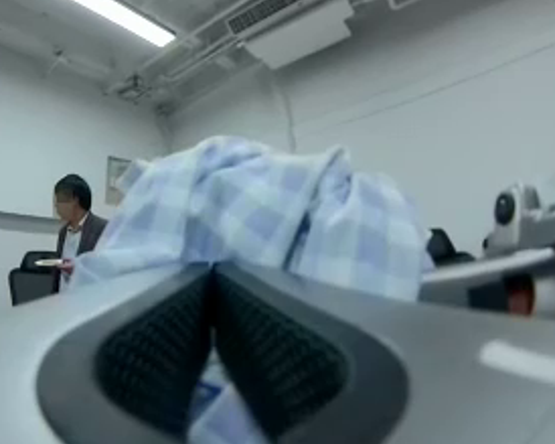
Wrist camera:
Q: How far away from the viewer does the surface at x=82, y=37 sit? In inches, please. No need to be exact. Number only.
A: 87
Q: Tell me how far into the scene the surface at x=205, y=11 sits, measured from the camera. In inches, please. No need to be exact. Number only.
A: 96
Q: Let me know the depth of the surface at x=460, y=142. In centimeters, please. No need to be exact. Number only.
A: 221
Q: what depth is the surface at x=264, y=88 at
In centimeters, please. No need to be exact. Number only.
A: 300
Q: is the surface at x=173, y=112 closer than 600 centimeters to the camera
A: yes
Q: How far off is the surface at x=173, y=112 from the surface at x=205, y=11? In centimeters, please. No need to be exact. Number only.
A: 154
